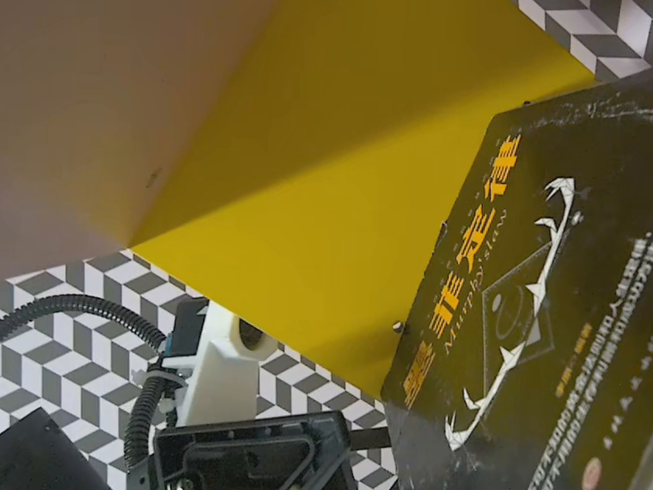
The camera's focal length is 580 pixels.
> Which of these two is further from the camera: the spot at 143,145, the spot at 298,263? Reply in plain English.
I think the spot at 298,263.
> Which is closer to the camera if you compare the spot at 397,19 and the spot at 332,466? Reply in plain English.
The spot at 332,466 is the nearer one.
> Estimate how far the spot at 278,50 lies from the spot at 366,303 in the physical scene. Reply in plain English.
Around 0.121 m.
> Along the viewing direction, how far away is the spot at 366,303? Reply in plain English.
The spot at 366,303 sits about 0.279 m away.
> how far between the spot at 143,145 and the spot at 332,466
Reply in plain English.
roughly 0.141 m
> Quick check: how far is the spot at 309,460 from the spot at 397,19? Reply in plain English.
Around 0.197 m, point to point.
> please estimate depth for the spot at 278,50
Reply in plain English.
Depth: 0.280 m.
